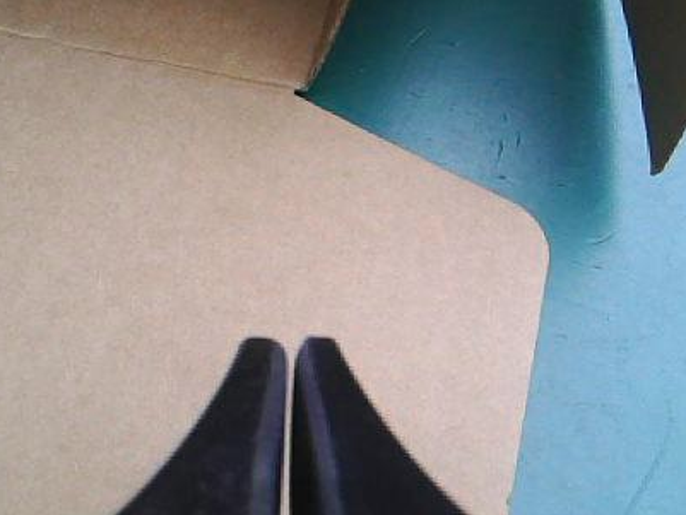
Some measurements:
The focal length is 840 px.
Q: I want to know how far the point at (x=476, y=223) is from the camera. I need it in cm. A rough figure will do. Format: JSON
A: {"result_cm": 29}
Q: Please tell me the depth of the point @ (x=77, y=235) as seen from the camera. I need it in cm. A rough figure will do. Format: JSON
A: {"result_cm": 29}
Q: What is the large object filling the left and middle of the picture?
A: Brown cardboard, likely a box flap
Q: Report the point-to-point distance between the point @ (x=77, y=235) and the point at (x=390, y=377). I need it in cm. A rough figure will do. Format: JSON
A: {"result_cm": 12}
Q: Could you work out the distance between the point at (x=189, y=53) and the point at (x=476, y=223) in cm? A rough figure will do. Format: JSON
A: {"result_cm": 12}
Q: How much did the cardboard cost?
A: Can't tell from the photo
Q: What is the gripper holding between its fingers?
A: Nothing that can be seen
